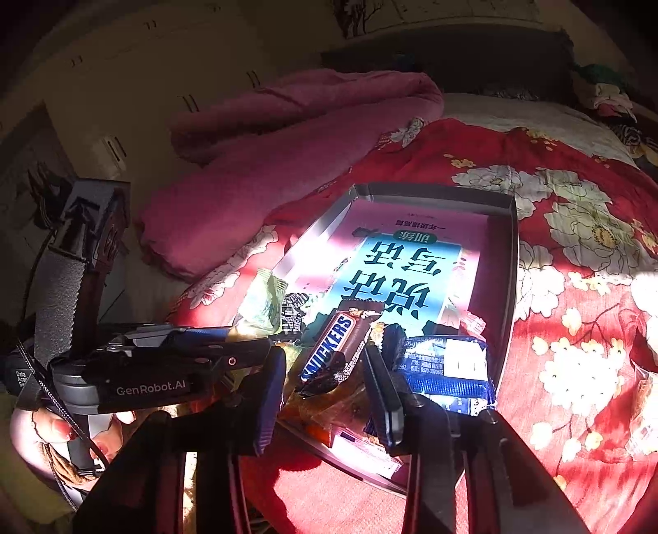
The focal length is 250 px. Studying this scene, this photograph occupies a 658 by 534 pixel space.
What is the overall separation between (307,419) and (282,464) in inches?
1.93

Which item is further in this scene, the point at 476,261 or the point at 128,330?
the point at 476,261

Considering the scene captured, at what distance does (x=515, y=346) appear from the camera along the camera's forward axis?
147 millimetres

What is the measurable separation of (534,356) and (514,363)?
0.69 inches

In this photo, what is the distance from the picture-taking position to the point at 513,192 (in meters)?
0.255

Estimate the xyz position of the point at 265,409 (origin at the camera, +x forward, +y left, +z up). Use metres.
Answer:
(0.074, 0.020, -0.040)

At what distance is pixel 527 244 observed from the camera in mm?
199

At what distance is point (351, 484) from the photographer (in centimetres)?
12.6

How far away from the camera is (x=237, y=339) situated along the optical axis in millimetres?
181

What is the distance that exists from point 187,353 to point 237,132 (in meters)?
0.779

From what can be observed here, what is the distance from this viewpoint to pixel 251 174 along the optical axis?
389mm

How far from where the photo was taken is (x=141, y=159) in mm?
1449

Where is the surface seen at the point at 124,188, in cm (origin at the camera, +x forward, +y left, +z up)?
(8.0, 9.1, 4.5)

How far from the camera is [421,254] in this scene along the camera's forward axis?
242mm

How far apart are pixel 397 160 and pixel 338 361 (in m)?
0.411

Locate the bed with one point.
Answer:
(576,287)

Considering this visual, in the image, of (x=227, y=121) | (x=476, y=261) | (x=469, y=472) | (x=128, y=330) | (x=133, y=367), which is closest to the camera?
(x=469, y=472)

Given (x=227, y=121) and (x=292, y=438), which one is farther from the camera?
(x=227, y=121)
